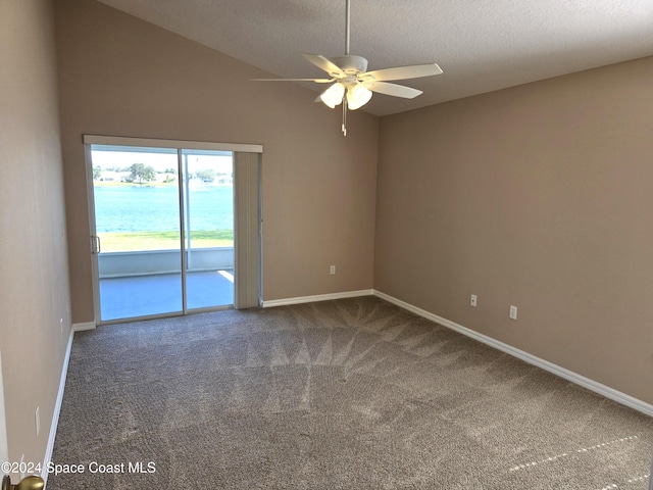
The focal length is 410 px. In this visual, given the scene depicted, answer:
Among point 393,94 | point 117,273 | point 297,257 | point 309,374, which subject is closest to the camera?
point 393,94

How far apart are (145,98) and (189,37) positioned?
32.8 inches

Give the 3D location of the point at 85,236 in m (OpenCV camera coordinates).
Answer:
(-2.56, -0.09, 4.38)

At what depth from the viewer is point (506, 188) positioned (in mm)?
3965

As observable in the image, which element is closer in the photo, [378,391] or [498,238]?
[378,391]

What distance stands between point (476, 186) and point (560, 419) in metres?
2.29

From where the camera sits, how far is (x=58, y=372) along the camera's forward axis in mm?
3055

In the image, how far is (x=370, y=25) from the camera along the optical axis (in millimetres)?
3199

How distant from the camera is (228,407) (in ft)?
9.81

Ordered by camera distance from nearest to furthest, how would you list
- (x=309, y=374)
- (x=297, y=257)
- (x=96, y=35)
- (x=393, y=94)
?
(x=393, y=94), (x=309, y=374), (x=96, y=35), (x=297, y=257)

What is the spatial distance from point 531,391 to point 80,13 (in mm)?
5398

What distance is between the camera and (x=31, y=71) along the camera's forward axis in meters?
2.50

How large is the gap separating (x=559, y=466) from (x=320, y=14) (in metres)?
3.49

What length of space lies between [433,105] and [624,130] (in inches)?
84.3

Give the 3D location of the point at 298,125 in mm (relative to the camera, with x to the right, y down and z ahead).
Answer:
(-358, -1528, 5273)

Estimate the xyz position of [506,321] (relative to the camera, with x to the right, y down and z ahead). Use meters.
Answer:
(1.77, 0.75, 4.06)

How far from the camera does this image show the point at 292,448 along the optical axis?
254 cm

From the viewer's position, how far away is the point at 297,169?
5.34 m

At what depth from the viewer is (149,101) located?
4.48 meters

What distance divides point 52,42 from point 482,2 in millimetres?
3650

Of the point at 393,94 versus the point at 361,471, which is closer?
the point at 361,471

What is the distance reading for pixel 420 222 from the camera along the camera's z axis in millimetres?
5098

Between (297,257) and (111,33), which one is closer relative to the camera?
(111,33)
